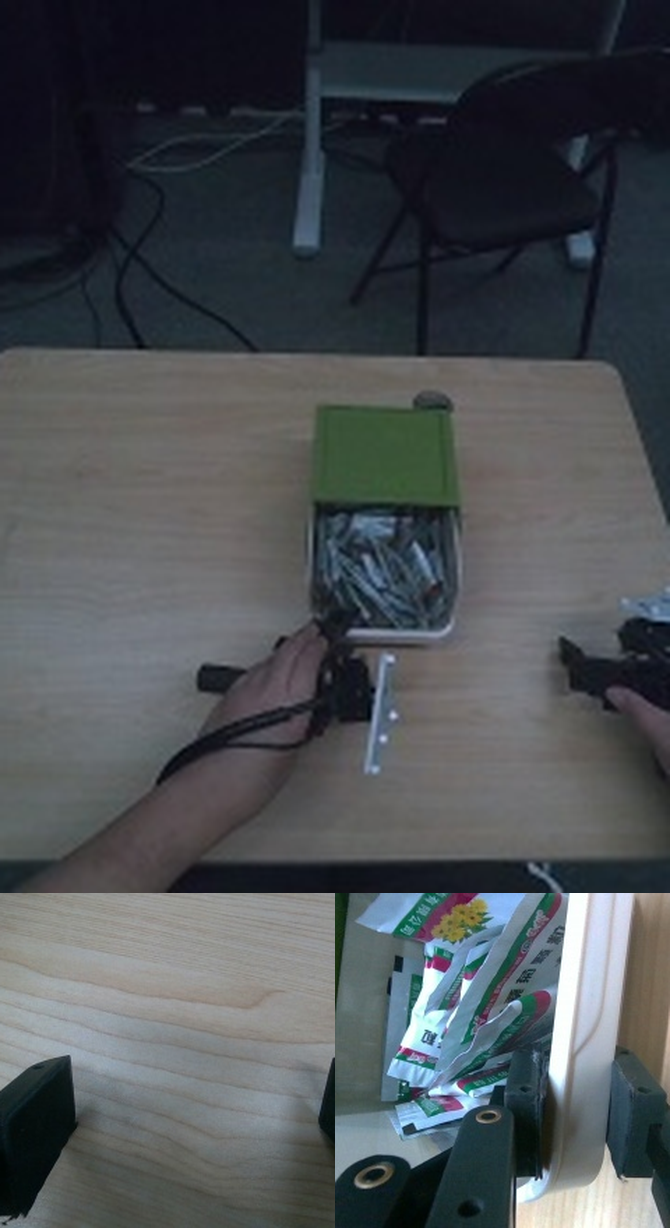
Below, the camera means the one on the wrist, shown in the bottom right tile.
<question>Q: distance between the cream plastic box wall located at (579, 1033) and pixel (571, 1045)?</question>
<answer>~4 millimeters</answer>
<question>Seen from the camera, which is farther off, the cream plastic box wall located at (579, 1033) or pixel (649, 1013)?</question>
<answer>pixel (649, 1013)</answer>
<question>distance camera pixel (581, 971)</question>
<answer>~83 millimeters</answer>
<question>What is the depth value of pixel (527, 1080)?</question>
<answer>~84 millimeters</answer>
<question>What is the direct line distance between pixel (610, 1104) and pixel (581, 971)?</question>
<answer>~39 millimeters</answer>
